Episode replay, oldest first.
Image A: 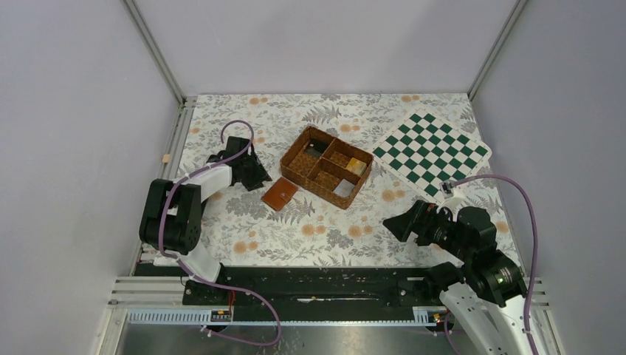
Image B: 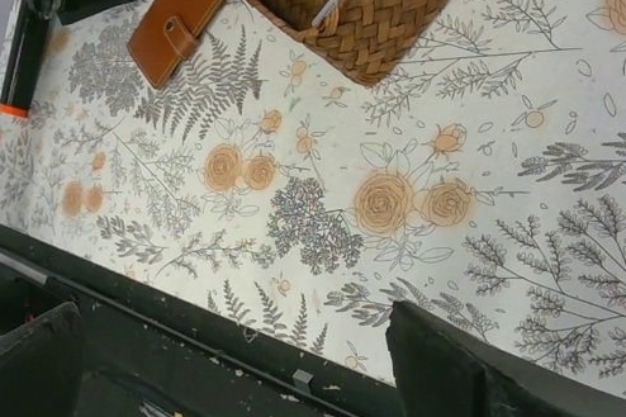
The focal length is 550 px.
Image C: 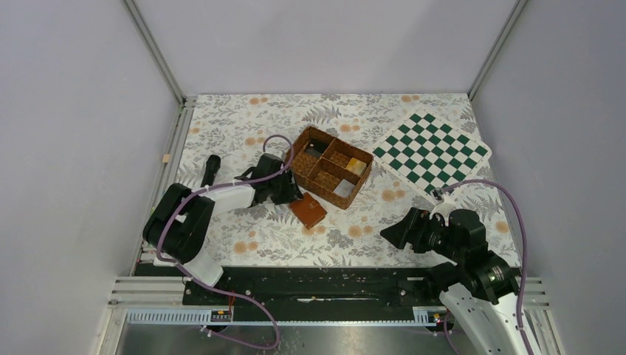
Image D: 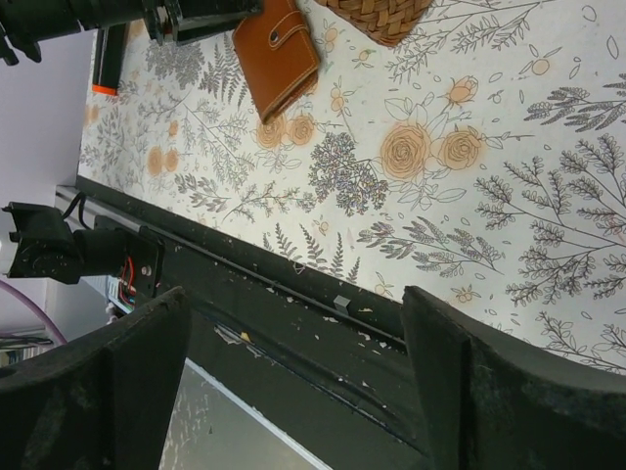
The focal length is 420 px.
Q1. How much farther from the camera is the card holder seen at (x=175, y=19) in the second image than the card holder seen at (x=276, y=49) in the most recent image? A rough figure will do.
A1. 10 cm

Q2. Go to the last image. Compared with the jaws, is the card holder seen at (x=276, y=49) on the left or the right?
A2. left

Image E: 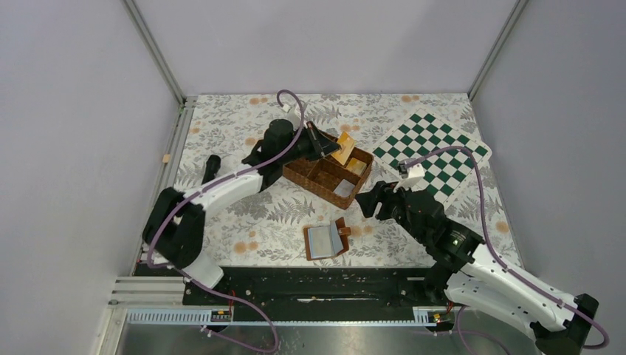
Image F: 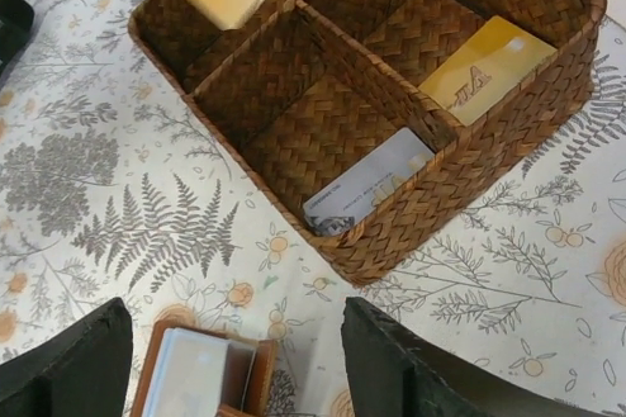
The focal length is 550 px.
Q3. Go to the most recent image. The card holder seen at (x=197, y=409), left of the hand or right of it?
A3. left

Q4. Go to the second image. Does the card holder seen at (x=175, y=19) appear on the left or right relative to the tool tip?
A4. left

